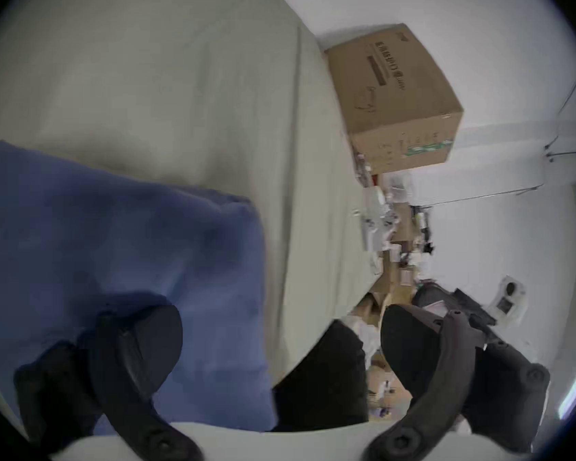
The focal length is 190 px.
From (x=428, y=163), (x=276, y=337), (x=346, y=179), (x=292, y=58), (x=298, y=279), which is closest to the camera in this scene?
(x=276, y=337)

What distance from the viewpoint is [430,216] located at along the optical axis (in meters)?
2.056

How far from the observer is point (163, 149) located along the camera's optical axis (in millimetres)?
118

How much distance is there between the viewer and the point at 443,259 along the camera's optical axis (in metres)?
1.981

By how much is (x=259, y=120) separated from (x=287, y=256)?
0.178 metres

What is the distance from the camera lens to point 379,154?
2.698ft

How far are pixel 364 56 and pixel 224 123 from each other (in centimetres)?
94.7

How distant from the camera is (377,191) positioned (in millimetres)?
789

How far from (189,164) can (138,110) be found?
0.204ft

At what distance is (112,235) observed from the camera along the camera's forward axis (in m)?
0.075

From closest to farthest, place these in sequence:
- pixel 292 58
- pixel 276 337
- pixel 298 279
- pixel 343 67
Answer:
pixel 276 337
pixel 298 279
pixel 292 58
pixel 343 67

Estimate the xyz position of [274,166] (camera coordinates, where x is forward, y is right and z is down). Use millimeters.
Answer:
(239, -17, -82)

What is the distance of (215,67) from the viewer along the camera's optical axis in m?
0.155

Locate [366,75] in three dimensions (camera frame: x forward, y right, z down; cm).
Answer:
(63.0, 35.6, -67.7)

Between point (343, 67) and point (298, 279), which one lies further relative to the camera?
point (343, 67)

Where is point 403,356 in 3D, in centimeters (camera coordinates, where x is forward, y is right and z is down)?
(6.6, 5.2, 5.7)

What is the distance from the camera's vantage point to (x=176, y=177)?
0.422 ft

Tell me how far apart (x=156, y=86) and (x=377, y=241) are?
2.641ft

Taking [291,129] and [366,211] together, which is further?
[366,211]

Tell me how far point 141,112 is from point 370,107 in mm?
801

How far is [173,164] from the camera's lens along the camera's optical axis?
0.412ft

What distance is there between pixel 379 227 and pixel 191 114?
79.3cm

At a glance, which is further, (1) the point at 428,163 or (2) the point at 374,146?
(1) the point at 428,163
